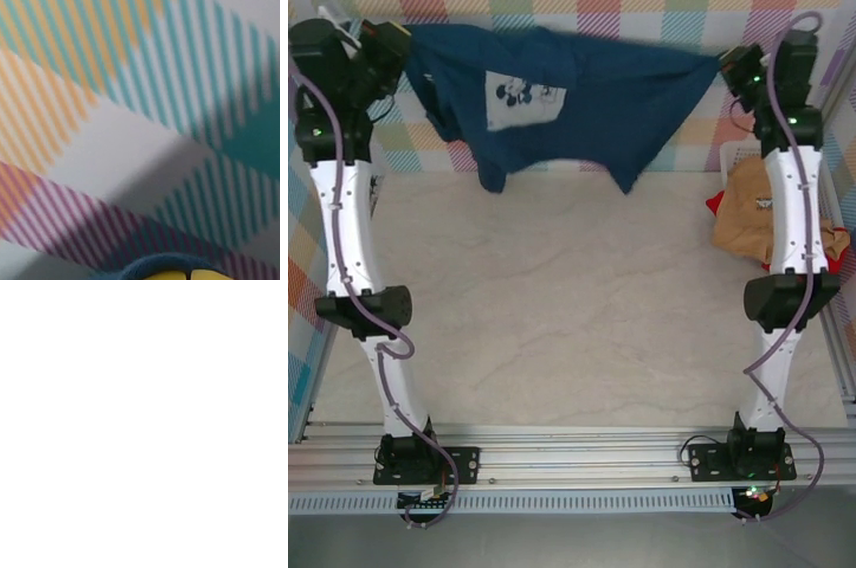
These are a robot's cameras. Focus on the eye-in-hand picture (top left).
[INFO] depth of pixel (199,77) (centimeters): 27
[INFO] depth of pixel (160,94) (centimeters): 28
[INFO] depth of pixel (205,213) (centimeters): 36
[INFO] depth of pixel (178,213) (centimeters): 36
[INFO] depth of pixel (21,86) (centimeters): 28
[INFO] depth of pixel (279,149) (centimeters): 31
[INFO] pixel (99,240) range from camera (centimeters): 39
